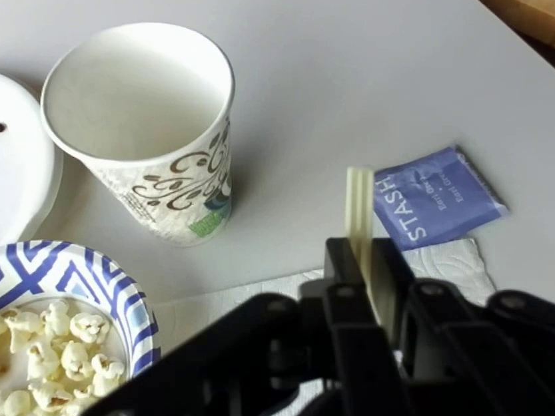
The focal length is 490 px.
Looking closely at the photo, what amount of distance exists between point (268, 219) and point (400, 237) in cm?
8.5

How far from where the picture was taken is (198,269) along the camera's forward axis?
30.5cm

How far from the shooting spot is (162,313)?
29.3 centimetres

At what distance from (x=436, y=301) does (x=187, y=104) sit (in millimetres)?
204

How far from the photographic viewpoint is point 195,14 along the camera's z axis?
16.38 inches

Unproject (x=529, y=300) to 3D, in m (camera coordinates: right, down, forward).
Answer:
(0.062, 0.023, 0.121)

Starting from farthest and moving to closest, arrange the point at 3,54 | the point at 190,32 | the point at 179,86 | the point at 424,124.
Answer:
1. the point at 3,54
2. the point at 424,124
3. the point at 179,86
4. the point at 190,32

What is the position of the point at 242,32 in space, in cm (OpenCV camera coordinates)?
(-2.9, -14.5, 40.4)

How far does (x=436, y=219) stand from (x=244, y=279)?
0.416 ft

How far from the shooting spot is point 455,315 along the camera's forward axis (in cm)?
11.5

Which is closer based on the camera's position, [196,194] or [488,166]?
[196,194]

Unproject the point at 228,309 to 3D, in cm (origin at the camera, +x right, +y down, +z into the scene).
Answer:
(-2.9, 6.1, 29.2)

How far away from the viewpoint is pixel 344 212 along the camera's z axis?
32.1 centimetres

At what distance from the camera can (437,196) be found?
1.039ft

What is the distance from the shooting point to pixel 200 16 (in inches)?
16.34

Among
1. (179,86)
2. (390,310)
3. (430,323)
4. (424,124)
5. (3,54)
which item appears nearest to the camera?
(430,323)

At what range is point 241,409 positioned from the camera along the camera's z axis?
0.108 metres

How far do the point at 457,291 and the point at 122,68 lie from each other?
0.677 feet

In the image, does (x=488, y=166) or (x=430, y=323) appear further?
(x=488, y=166)

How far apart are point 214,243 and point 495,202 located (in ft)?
0.596

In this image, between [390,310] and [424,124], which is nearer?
[390,310]

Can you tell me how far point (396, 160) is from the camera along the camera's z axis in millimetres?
339

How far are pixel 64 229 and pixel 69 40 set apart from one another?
0.586ft
